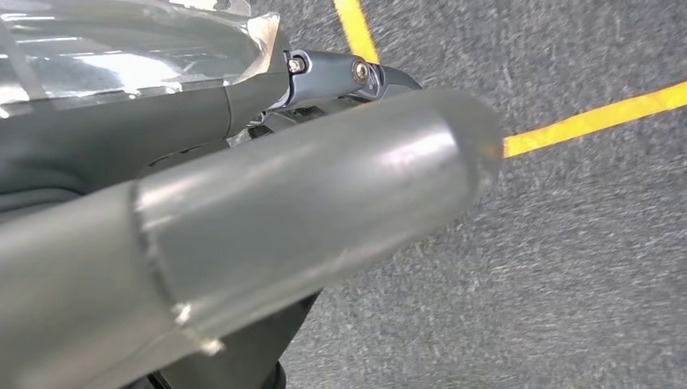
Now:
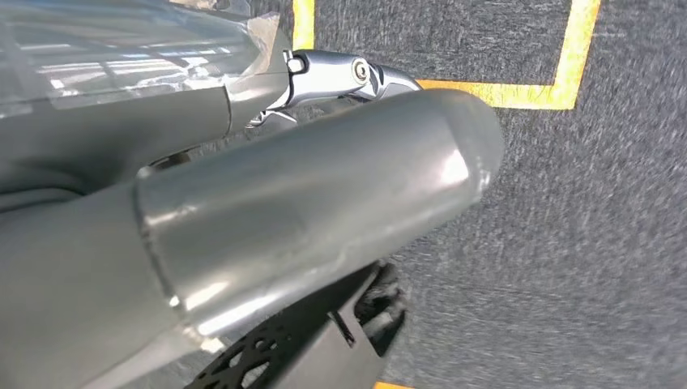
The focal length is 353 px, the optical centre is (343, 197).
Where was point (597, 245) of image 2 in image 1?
[536, 244]
